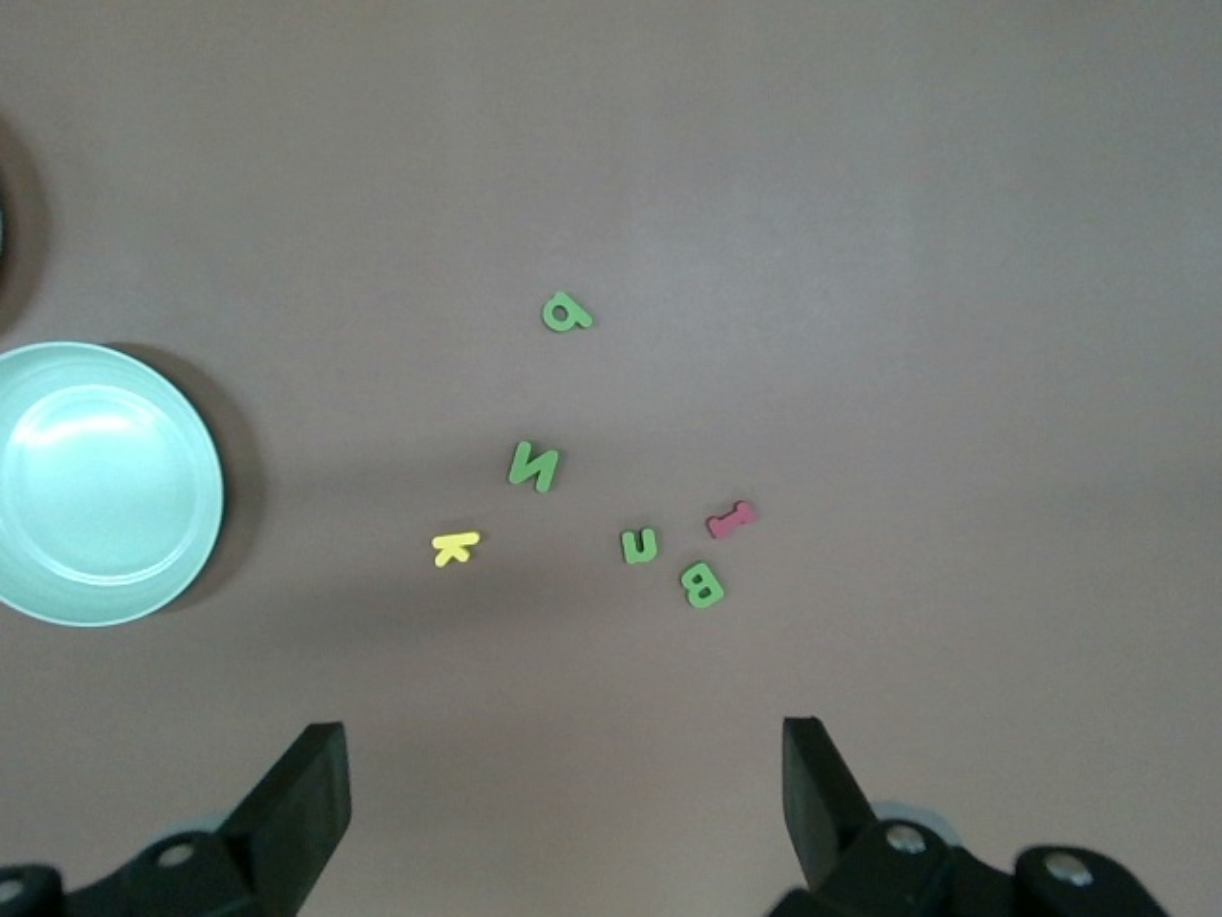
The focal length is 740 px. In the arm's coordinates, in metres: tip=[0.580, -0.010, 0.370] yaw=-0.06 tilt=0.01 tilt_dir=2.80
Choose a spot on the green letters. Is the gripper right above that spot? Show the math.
Green letters: pixel (695, 597)
Where the gripper would land: (599, 485)
Gap right in the image ~ 0.068 m
Gap up in the image ~ -0.083 m
Image right, in the arm's axes = (cos(yaw), sin(yaw)) = (cos(-0.06), sin(-0.06)) = (0.998, -0.060)
Image up, in the arm's axes = (-sin(yaw), cos(yaw)) = (0.060, 0.998)
Move = gap right * image right + gap up * image up = 0.068 * (0.998, -0.060) + (-0.083) * (0.060, 0.998) = (0.063, -0.087) m
Target = tip + move = (0.580, -0.010) + (0.063, -0.087) = (0.643, -0.097) m
Distance to move = sqrt(0.063**2 + (-0.087)**2) = 0.107 m
Lined up (within 0.02 m)? 0.107 >= 0.02, so no
